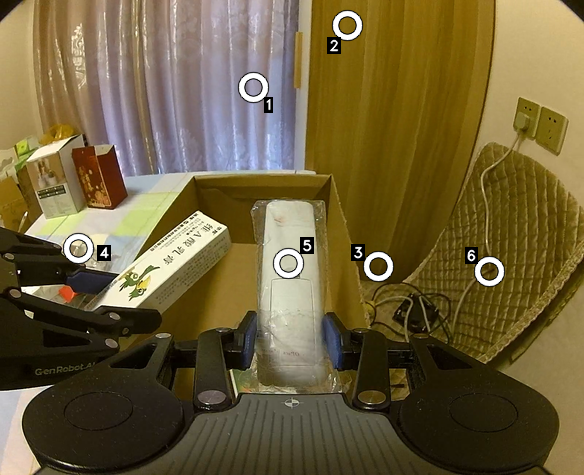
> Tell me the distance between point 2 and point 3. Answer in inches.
Straight line: 29.5 inches.
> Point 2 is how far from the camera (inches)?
It's 17.4 inches away.
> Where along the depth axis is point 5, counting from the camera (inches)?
It's roughly 6.5 inches from the lens.
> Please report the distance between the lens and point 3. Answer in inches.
Point 3 sits about 35.9 inches away.
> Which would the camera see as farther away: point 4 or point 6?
Point 6 is farther.
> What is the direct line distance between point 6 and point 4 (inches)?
About 33.3 inches apart.
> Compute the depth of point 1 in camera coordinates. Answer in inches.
Somewhere near 48.0 inches.
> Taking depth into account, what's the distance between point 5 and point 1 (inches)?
About 54.1 inches.
